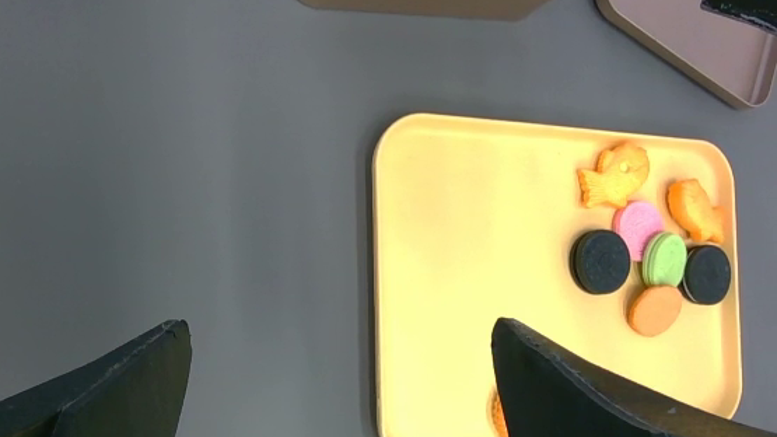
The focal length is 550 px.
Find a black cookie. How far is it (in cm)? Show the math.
Location: (601, 258)
Endpoints: (600, 230), (600, 293)
Size in the image = 293 - 230 = 63 px
True size ≈ 4.4 cm
Depth = focal length × true size / size in the image = 550 × 4.4 / 63 = 38.4 cm
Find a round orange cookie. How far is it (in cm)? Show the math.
Location: (654, 311)
Endpoints: (635, 330), (677, 288)
Size in the image = √((677 - 635)² + (330 - 288)²) = 59 px
True size ≈ 4.3 cm
Depth = focal length × true size / size in the image = 550 × 4.3 / 59 = 40.1 cm
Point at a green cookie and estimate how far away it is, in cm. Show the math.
Location: (662, 265)
Endpoints: (664, 233), (664, 285)
Size in the image = 285 - 233 = 52 px
True size ≈ 3.8 cm
Depth = focal length × true size / size in the image = 550 × 3.8 / 52 = 40.2 cm
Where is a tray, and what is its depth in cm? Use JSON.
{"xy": [479, 216], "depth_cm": 35.8}
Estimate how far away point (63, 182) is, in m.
0.28
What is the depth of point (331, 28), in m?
0.33
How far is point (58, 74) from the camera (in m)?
0.28
